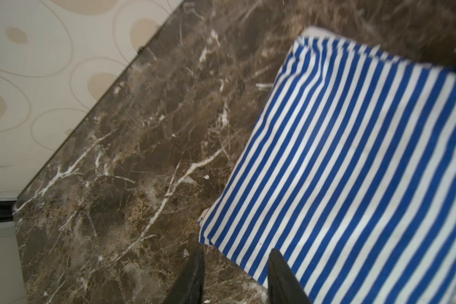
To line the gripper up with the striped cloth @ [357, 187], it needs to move 10 centimeters right.
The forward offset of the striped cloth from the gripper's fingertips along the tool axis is 6 centimeters.
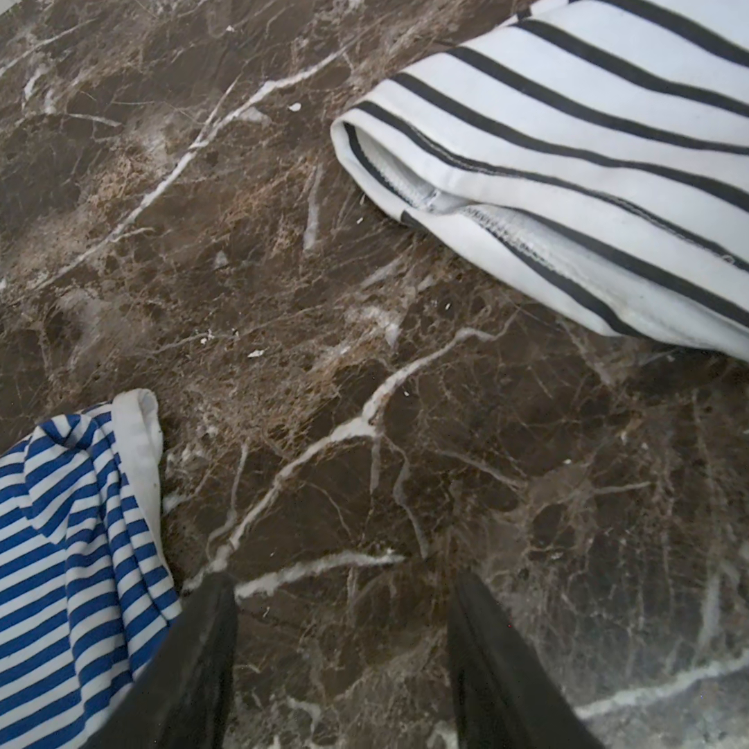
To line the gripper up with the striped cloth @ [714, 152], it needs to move 13 centimeters right.
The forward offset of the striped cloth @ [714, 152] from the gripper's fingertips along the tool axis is 11 centimeters.
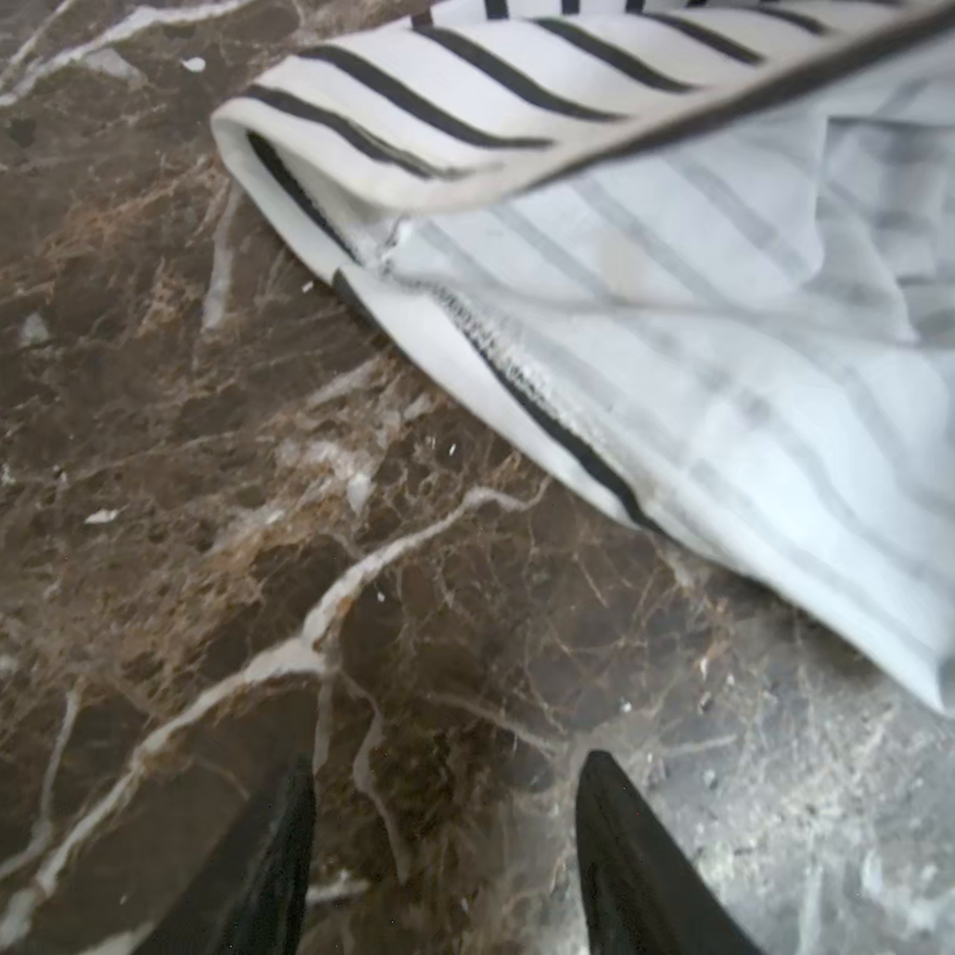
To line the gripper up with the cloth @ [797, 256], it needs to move 8 centimeters right.
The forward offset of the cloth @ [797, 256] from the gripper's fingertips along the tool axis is 7 centimeters.
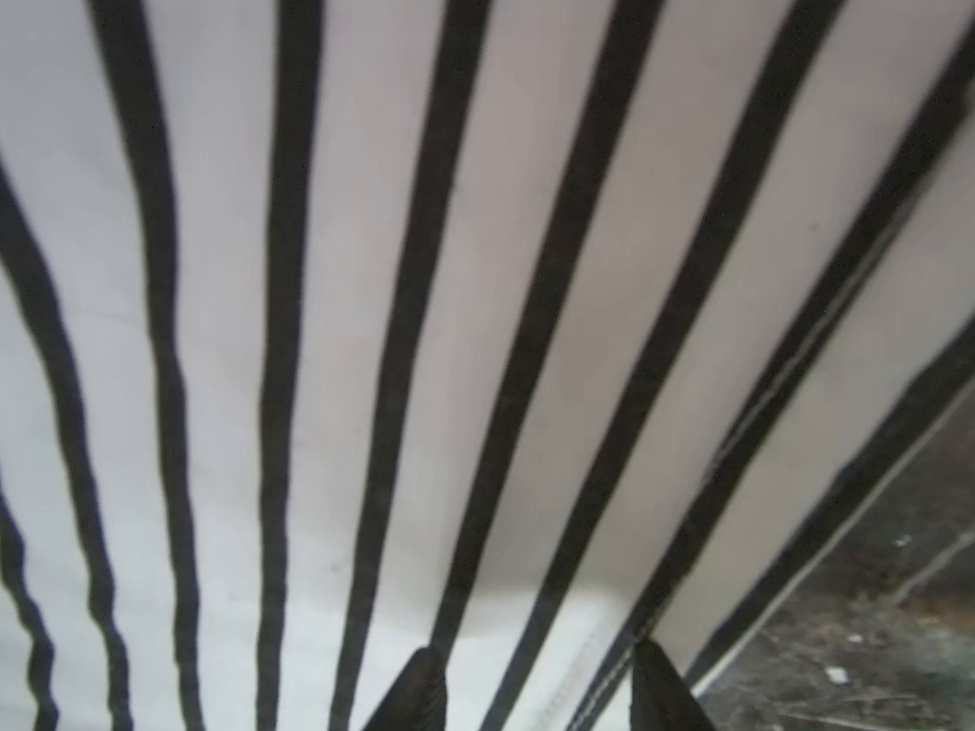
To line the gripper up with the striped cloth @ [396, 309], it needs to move 2 centimeters left.
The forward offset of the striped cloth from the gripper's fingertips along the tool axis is 1 centimeter.
